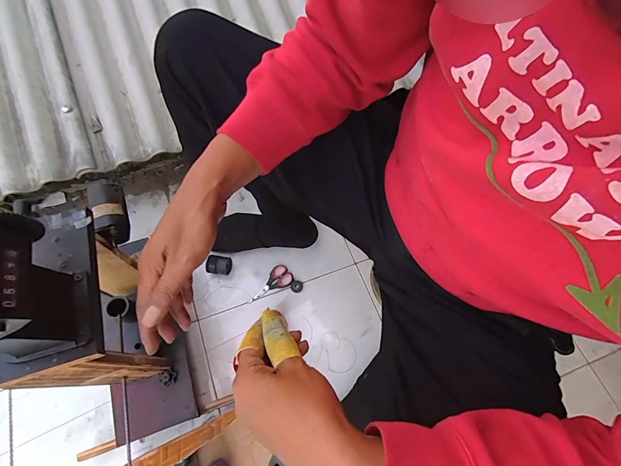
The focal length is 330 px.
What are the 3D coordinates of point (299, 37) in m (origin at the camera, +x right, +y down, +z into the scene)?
(-0.012, -0.212, 0.360)

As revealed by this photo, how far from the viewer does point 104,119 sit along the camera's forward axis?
72.9 centimetres

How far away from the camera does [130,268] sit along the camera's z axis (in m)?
0.612

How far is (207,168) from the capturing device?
33.7 centimetres

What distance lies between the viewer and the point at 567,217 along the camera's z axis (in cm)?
19.7

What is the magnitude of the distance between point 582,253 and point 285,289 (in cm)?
64.0

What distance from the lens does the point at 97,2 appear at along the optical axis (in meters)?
0.764

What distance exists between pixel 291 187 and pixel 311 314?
0.355 meters

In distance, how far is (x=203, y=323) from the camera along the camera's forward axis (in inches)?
29.99

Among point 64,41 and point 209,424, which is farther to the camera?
point 64,41

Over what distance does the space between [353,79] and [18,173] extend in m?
0.732

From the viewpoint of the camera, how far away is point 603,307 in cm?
20.5

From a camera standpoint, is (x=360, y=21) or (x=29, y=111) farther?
(x=29, y=111)

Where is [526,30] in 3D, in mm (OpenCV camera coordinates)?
(120, -112, 183)

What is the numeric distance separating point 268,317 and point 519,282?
234mm

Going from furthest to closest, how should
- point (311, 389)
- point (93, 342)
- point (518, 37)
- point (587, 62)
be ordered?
point (93, 342)
point (311, 389)
point (518, 37)
point (587, 62)

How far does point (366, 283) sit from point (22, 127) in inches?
33.35

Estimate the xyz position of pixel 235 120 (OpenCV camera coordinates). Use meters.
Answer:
(-0.082, -0.122, 0.358)

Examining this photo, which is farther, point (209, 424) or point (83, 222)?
point (209, 424)

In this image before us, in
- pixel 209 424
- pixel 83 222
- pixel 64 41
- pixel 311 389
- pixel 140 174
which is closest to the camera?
pixel 311 389

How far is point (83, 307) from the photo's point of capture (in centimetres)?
38.6

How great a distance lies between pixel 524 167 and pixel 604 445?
9.25 inches

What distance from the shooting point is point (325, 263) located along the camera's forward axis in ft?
2.733
